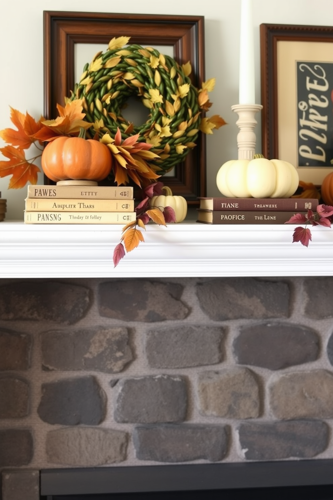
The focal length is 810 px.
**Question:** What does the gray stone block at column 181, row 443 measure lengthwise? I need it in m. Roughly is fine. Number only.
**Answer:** 0.2

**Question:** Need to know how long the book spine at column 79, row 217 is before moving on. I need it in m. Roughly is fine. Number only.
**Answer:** 0.2

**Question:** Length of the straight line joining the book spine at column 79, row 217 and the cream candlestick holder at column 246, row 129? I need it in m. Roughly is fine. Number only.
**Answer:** 0.4

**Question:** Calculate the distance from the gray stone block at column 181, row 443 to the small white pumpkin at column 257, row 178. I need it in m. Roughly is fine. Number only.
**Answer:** 0.6

